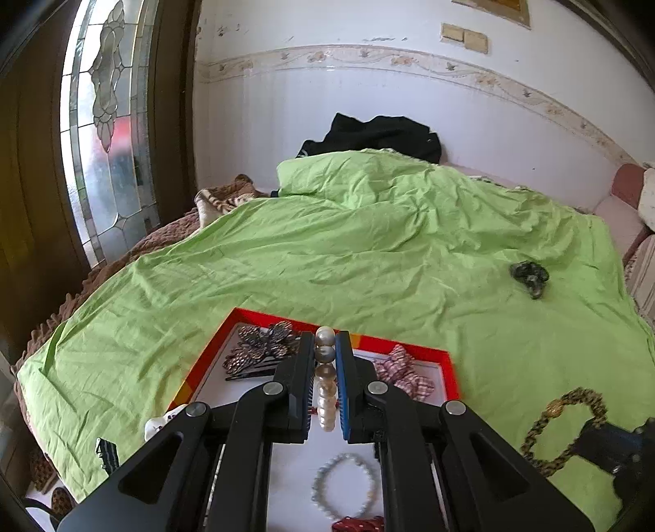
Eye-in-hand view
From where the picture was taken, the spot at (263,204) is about 550 mm away.
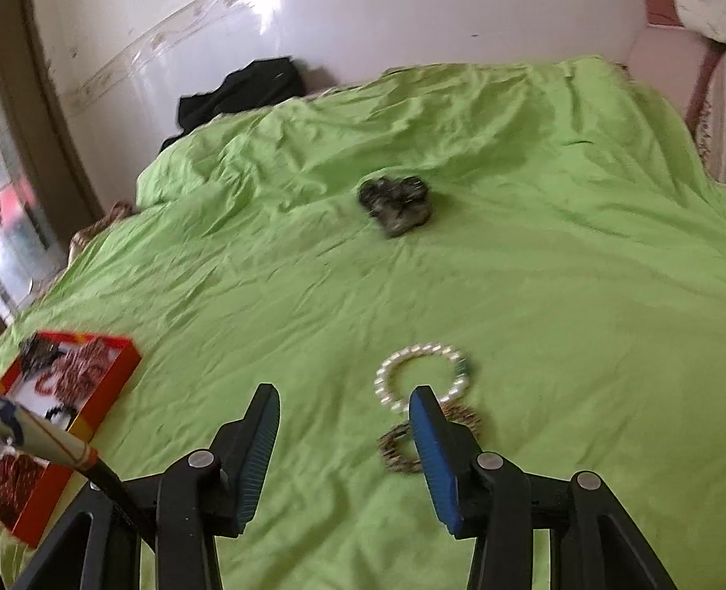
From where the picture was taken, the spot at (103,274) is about 539 mm away.
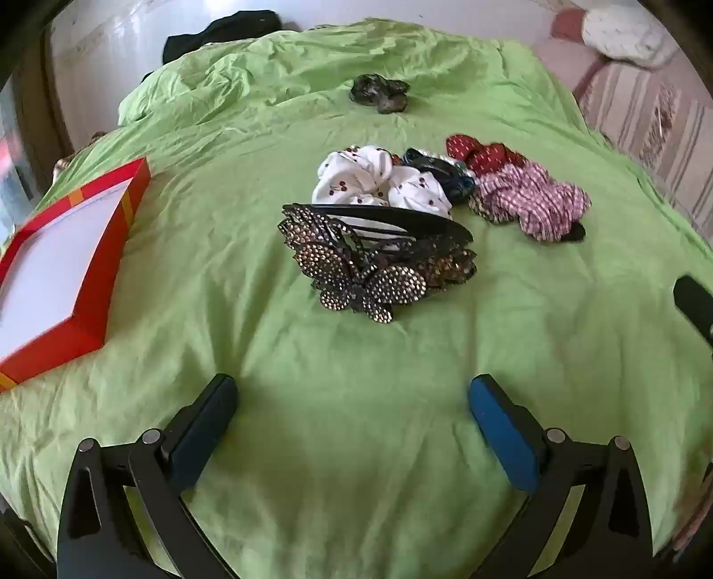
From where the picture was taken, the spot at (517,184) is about 160 mm away.
